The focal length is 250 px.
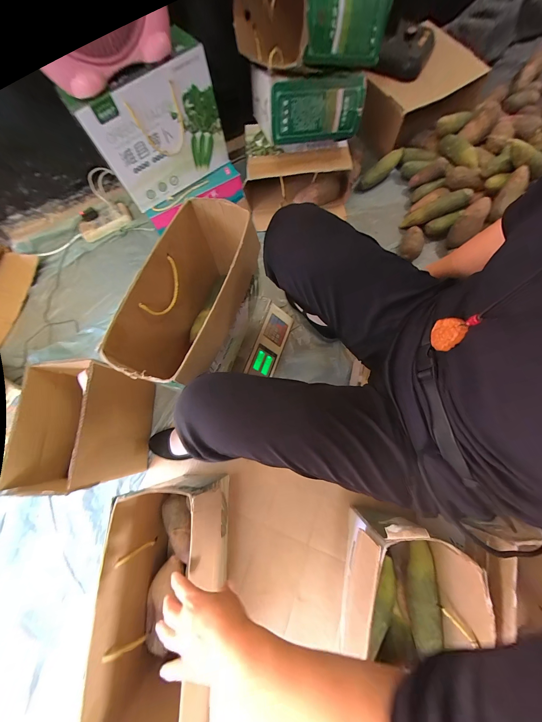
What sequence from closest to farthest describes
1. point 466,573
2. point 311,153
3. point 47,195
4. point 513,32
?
1. point 466,573
2. point 311,153
3. point 47,195
4. point 513,32

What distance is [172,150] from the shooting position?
72.7 cm

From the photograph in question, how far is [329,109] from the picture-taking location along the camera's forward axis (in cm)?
70.0

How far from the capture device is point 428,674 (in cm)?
18.3

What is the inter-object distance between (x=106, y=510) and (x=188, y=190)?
102.7 centimetres

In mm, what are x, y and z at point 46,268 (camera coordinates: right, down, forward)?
(-876, -360, 957)

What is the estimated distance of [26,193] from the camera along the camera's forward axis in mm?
894

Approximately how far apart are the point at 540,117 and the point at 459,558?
1410mm

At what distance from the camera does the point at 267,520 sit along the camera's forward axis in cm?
64.4

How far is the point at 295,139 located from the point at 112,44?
497 millimetres

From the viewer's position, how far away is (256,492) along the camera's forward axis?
2.173ft

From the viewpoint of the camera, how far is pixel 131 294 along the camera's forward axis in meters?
0.436

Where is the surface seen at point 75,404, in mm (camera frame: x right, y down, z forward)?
(-477, 108, 599)

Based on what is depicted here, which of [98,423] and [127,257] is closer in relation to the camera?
[98,423]

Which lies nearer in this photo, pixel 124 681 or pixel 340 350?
pixel 124 681

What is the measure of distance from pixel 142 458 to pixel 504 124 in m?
1.627

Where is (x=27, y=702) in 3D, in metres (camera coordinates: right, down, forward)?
(-0.566, 0.795, 0.570)

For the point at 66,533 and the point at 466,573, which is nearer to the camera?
the point at 466,573

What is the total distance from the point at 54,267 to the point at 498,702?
4.510 feet

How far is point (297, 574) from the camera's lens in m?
0.589

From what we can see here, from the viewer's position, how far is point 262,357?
2.375 ft

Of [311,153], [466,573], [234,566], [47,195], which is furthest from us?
[47,195]

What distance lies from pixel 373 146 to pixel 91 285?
1.175 metres
